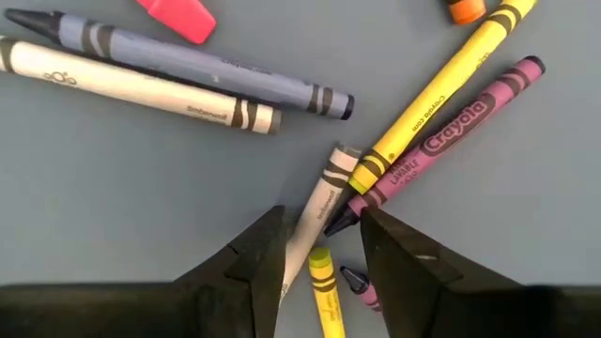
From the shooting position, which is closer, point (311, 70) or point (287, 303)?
point (311, 70)

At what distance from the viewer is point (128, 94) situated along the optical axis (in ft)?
0.273

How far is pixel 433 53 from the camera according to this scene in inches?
3.92

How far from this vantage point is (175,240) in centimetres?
10.5

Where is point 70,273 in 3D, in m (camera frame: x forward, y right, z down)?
(0.102, -0.077, 0.036)

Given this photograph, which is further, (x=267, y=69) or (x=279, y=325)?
(x=279, y=325)

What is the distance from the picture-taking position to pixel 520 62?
0.313 ft

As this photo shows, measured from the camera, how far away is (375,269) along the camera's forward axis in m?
0.102

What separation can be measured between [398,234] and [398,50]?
5.8cm

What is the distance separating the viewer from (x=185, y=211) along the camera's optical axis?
10.2 centimetres

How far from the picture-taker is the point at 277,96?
89 millimetres

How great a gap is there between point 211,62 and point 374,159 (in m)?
0.057

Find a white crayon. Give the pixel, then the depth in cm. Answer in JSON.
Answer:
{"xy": [315, 211], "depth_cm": 10.4}

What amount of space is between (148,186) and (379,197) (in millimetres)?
76

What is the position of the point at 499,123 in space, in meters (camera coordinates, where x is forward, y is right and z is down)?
(0.112, 0.074, -0.016)

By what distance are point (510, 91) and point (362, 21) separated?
0.051 meters

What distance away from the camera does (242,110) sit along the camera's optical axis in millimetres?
87
